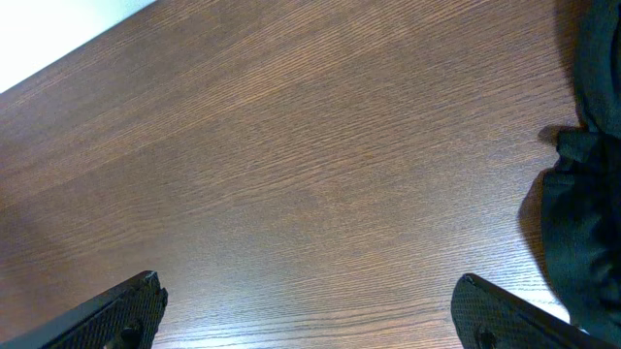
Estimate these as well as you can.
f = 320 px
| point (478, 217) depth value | 29.1 centimeters |
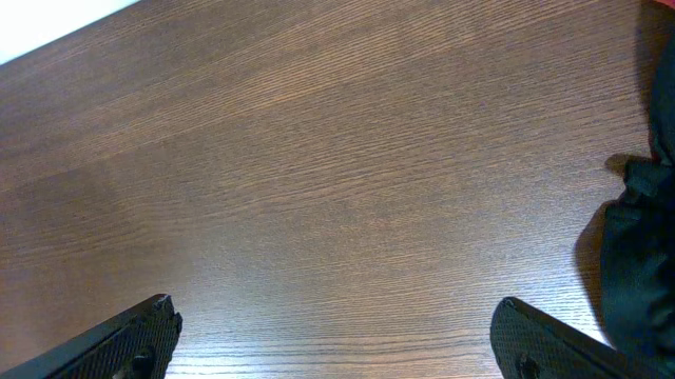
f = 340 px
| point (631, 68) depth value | 26.2 centimeters |
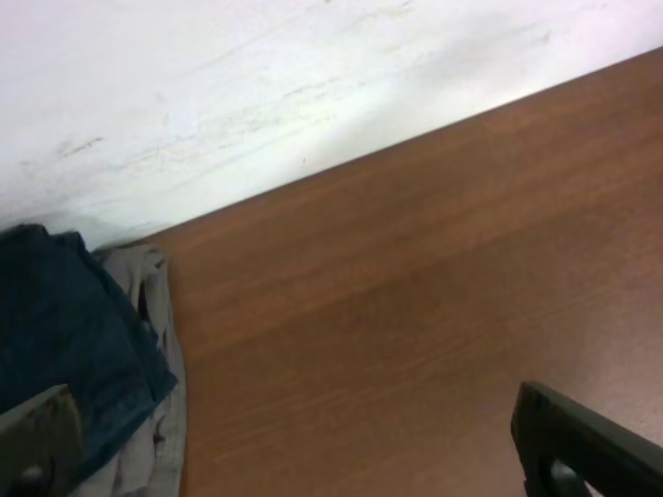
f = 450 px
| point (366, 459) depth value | 41.6 centimeters |
